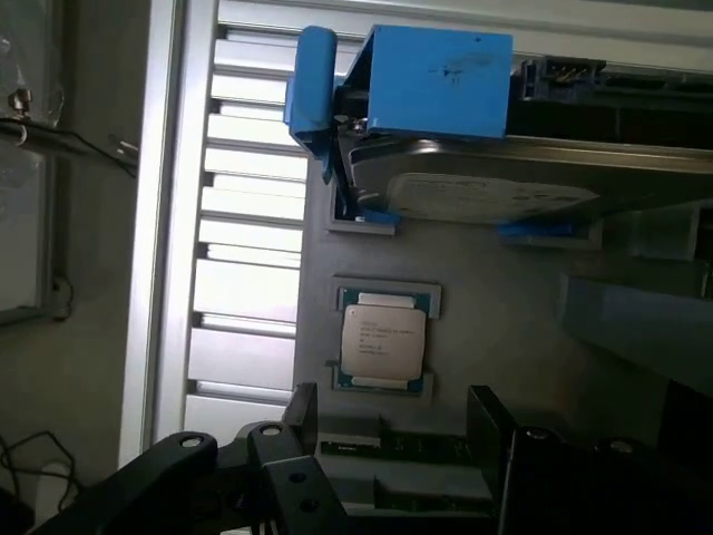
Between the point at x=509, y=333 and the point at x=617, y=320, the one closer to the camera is the point at x=617, y=320.
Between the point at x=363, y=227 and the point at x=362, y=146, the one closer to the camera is the point at x=362, y=146.
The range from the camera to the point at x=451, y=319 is 9 inches.
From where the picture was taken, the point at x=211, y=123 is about 10 inches away.
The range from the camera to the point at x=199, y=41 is 9 inches.
